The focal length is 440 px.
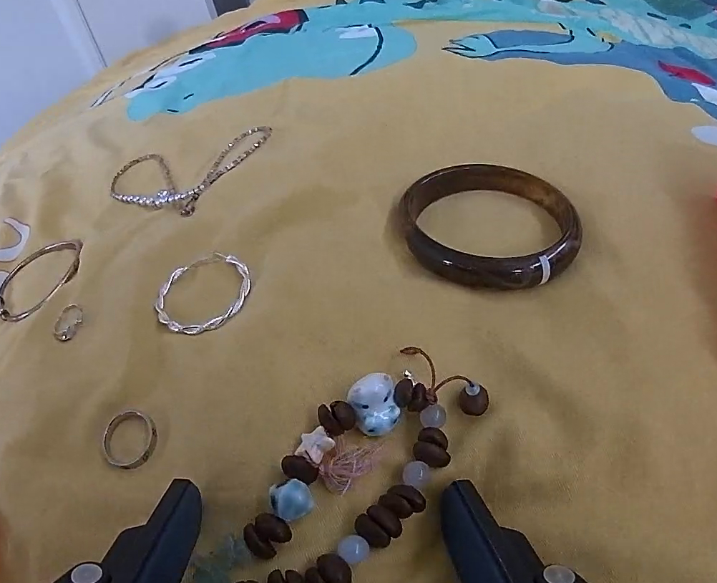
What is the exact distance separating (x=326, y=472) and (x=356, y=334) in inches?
1.87

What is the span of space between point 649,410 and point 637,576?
0.155 ft

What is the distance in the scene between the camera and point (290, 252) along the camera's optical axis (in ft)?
0.571

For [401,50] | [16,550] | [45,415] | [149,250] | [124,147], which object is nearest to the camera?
[16,550]

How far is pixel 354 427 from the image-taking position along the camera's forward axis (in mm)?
114

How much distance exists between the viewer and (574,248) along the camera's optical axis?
150mm

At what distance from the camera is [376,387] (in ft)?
0.382

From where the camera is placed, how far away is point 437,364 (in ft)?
0.413

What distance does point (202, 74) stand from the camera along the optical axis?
44.2cm

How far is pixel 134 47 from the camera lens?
167.3 cm

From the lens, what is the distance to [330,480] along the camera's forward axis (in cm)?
10.2

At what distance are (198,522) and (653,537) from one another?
0.379 feet

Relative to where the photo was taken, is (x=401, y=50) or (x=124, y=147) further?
(x=401, y=50)

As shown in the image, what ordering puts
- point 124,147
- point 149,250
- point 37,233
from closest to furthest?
point 149,250 → point 37,233 → point 124,147

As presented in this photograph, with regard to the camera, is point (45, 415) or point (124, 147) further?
point (124, 147)

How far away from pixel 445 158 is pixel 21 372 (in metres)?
0.225

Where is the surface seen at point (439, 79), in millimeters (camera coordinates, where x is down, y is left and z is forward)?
(-153, -59, 287)

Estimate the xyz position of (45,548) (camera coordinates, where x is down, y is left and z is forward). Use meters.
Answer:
(0.075, 0.097, 0.094)

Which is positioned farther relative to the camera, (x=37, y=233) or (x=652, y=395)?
(x=37, y=233)

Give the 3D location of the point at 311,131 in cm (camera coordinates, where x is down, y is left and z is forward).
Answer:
(-9.5, 2.6, 24.9)

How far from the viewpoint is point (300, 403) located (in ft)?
0.403

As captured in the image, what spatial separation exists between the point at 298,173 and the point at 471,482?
0.556 feet

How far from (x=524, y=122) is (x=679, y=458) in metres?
0.195
